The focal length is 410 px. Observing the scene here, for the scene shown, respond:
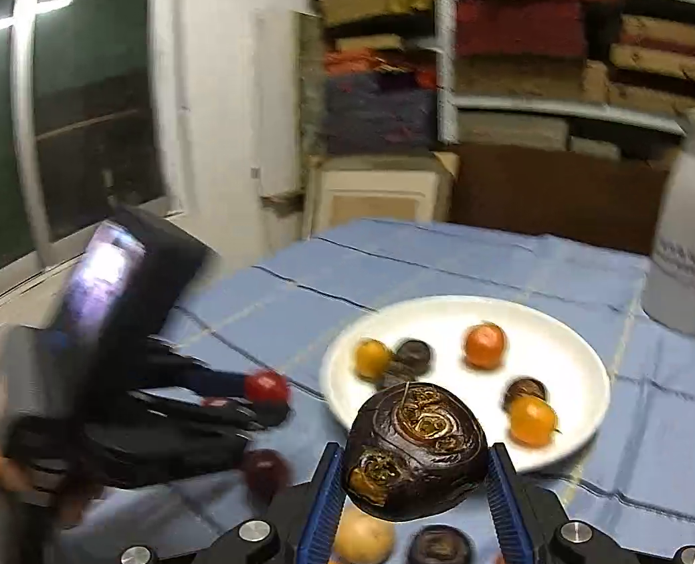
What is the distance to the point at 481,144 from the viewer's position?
4.330 ft

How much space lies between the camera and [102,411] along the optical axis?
0.139m

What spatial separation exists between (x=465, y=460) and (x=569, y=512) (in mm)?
194

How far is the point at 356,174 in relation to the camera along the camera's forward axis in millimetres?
1608

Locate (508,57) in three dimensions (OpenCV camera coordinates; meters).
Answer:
(0.482, -0.766, 1.146)

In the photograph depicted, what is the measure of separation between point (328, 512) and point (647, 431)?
1.079ft

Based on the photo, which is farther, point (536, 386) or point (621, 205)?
point (621, 205)

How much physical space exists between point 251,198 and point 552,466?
1558 millimetres

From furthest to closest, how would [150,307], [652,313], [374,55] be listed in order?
[374,55] > [652,313] > [150,307]

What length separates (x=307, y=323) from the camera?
0.522 metres

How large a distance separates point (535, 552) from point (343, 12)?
1.891m

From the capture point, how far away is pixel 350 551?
0.667 feet

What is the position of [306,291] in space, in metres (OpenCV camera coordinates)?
(-0.062, 0.013, 0.614)

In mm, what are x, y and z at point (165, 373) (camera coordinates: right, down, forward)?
(-113, 51, 231)

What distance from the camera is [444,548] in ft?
0.648

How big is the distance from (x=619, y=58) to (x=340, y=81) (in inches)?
44.69

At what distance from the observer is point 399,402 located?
11.8 cm

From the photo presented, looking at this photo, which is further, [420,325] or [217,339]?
[217,339]

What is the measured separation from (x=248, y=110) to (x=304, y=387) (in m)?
1.419

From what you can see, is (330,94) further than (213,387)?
Yes

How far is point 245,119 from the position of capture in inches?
59.85

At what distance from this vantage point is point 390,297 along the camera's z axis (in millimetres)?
564

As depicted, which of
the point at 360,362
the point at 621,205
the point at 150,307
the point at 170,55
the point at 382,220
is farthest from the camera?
the point at 170,55
